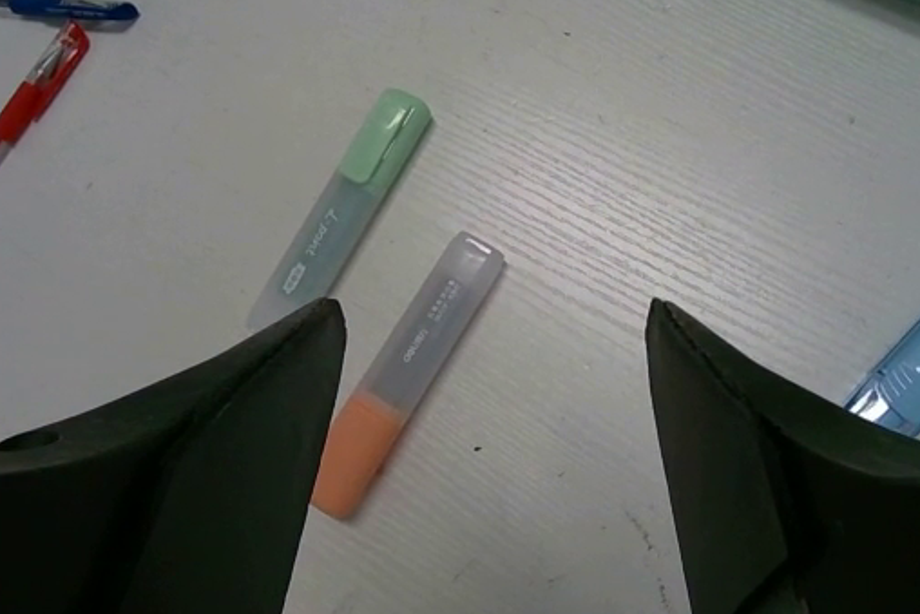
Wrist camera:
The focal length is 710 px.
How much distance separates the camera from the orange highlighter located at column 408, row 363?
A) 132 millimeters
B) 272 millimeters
B) 272 millimeters
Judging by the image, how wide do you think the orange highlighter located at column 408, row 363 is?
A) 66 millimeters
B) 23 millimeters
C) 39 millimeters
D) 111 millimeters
B) 23 millimeters
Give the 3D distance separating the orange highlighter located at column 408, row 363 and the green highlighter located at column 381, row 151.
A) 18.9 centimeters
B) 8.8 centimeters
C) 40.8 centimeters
B) 8.8 centimeters
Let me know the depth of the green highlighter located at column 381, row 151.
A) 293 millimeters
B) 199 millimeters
A) 293 millimeters
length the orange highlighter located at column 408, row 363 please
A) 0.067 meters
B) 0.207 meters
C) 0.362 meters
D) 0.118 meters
D) 0.118 meters
